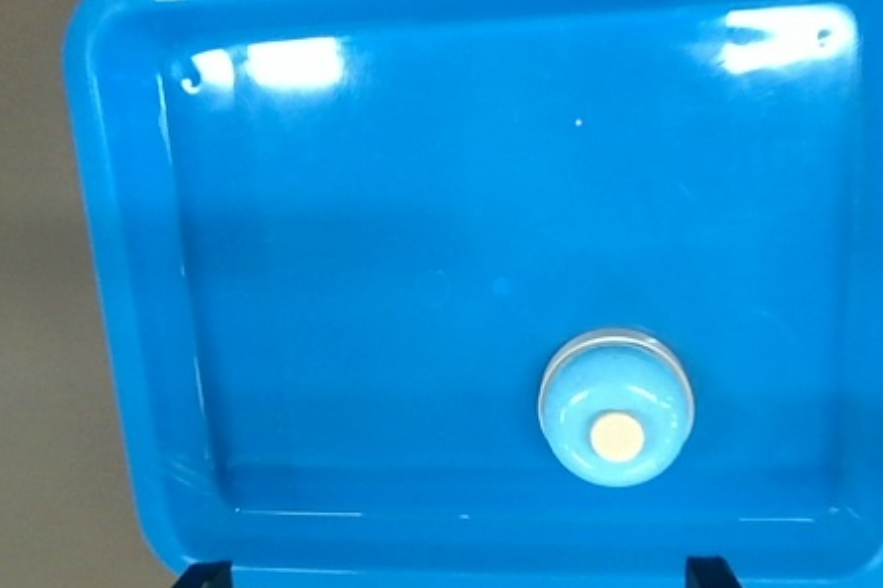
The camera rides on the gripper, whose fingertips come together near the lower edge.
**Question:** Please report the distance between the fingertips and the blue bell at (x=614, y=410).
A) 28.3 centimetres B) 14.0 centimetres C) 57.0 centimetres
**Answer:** B) 14.0 centimetres

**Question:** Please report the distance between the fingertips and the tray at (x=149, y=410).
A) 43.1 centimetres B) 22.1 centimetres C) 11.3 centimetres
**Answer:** B) 22.1 centimetres

